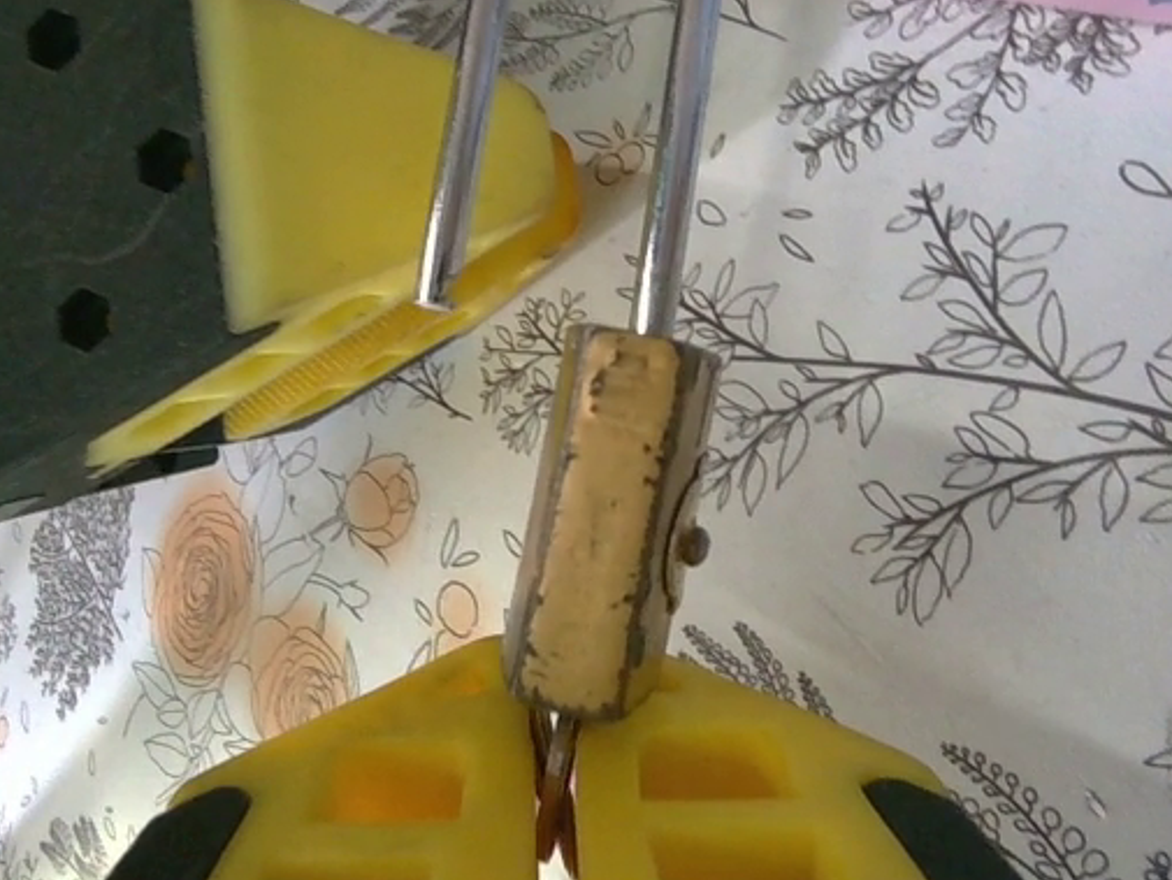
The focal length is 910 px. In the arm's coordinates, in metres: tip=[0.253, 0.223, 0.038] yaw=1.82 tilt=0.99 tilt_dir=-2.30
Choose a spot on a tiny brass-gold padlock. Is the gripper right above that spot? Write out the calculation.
Tiny brass-gold padlock: at (606, 525)
Spot straight below the gripper: (688, 674)
Error right in the image ≈ 0.021 m (measured parallel to the ground, though from here the point appears left of the landing spot)
Error up in the image ≈ 0.013 m
Image right, in the arm's axes = (cos(yaw), sin(yaw)) = (cos(1.82), sin(1.82)) = (-0.247, 0.969)
Image up, in the arm's axes = (-sin(yaw), cos(yaw)) = (-0.969, -0.247)
Move = error right * image right + error up * image up = 0.021 * (-0.247, 0.969) + 0.013 * (-0.969, -0.247) = (-0.018, 0.017) m
New position = tip + move = (0.253, 0.223) + (-0.018, 0.017) = (0.235, 0.240) m
Distance to move = sqrt((-0.018)^2 + 0.017^2) = 0.025 m
Lined up (within 0.02 m)? 0.025 >= 0.02, so no
